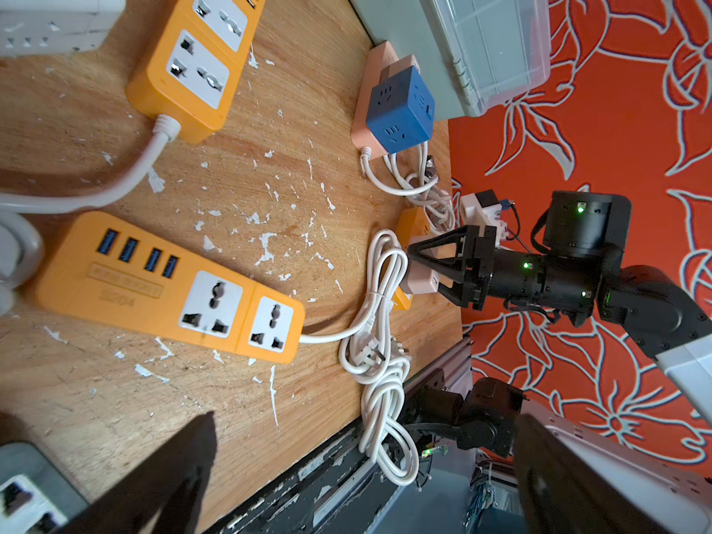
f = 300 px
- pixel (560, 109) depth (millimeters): 610
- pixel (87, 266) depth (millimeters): 154
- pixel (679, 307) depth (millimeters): 273
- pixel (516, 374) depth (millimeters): 694
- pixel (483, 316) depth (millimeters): 726
